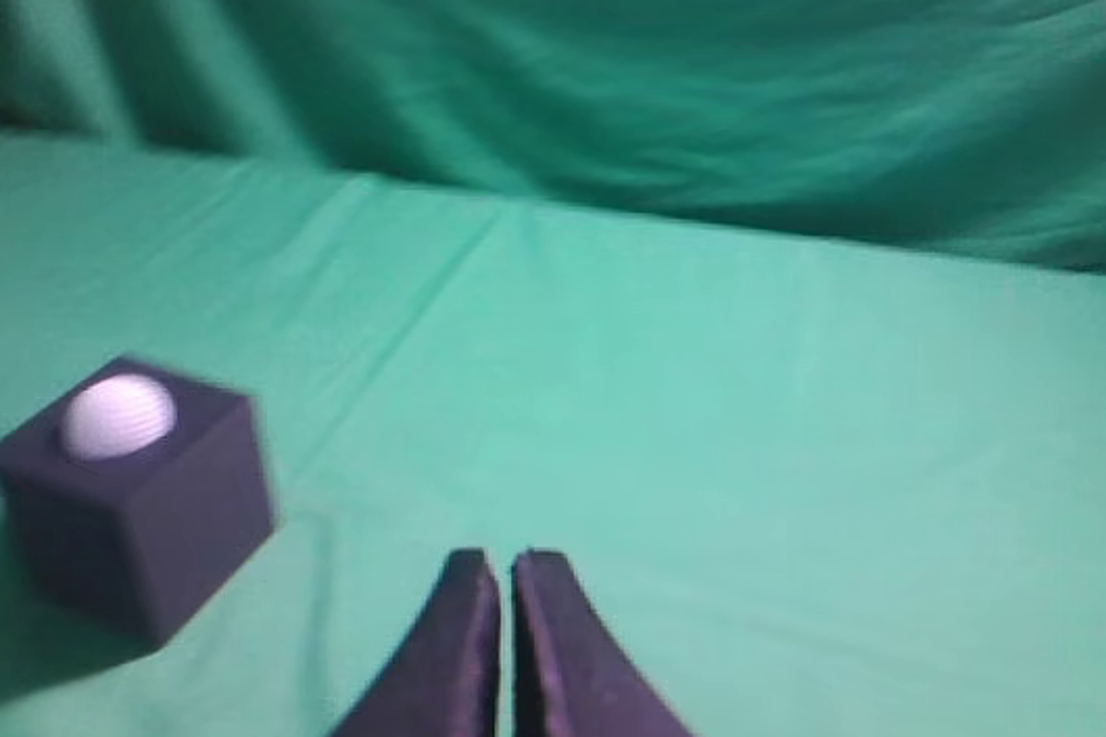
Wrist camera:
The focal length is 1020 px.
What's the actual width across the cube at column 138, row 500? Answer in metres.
0.126 metres
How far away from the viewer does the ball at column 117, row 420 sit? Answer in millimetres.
431 millimetres
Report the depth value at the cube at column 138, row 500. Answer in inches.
16.0 inches
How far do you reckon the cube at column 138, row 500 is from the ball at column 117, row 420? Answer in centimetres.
4.2 centimetres
